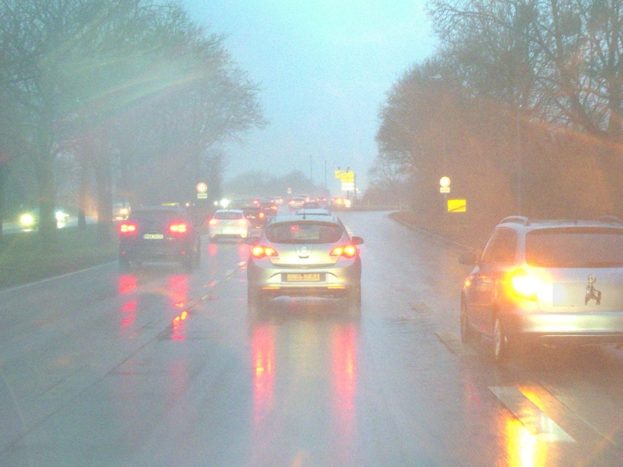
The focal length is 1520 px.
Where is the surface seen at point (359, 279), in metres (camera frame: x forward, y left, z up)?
(22.60, -0.71, -0.68)

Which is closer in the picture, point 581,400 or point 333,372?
point 581,400

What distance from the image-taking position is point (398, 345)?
21.7 metres

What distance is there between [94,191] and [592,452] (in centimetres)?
987

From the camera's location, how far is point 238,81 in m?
21.6

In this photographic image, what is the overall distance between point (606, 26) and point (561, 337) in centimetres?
845

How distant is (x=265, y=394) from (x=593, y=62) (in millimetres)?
6620

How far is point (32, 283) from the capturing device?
21.7 meters

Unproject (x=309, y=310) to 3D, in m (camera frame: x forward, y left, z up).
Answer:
(22.46, 0.03, -1.12)

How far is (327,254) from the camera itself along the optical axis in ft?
73.7

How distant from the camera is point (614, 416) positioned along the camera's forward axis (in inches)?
557

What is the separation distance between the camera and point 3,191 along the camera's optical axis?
71.2 feet

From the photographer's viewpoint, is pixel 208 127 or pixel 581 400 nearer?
pixel 581 400

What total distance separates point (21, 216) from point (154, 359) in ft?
9.03

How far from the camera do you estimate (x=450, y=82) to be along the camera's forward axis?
70.8 ft

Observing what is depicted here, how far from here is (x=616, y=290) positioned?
46.7ft

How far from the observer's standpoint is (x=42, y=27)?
21.5 metres

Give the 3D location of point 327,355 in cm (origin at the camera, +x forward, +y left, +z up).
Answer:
(2232, -24, -177)

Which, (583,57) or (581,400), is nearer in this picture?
(581,400)

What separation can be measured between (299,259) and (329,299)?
74 cm

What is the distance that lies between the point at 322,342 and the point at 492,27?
514 centimetres
